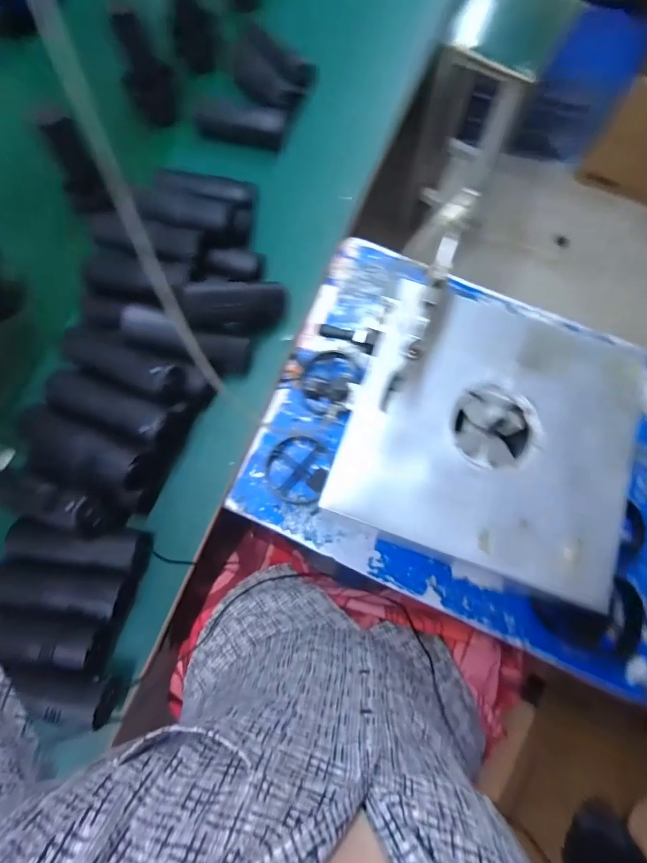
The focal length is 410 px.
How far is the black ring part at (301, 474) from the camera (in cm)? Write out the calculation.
Opposite edges: (297, 435), (297, 506)
Actual size ≈ 10.3 cm
Size in the image = 506 - 435 = 71 px
Depth = focal length × actual size / size in the image = 410 × 10.3 / 71 = 59.5 cm
